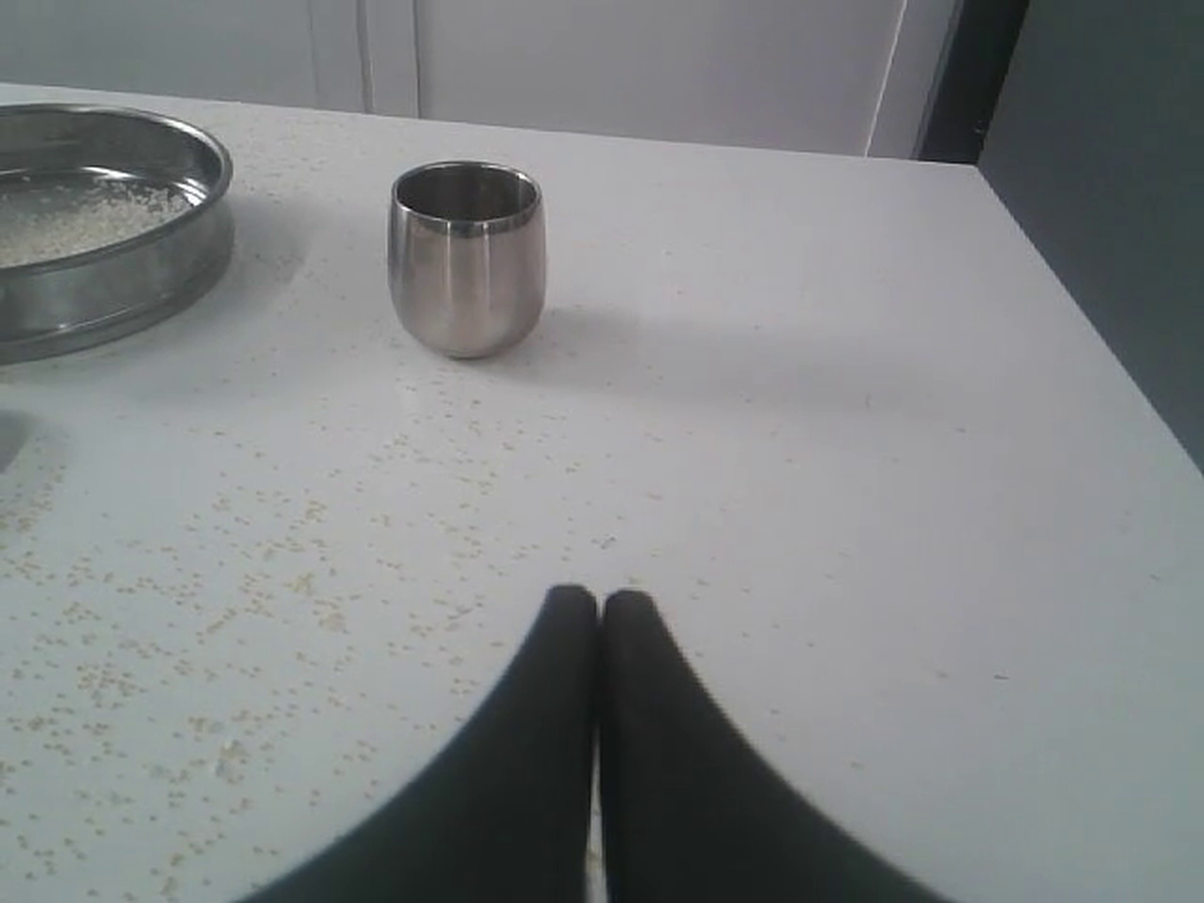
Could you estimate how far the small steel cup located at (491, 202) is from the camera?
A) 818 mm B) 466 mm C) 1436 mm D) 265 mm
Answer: B
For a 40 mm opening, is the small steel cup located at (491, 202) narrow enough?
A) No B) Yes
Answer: A
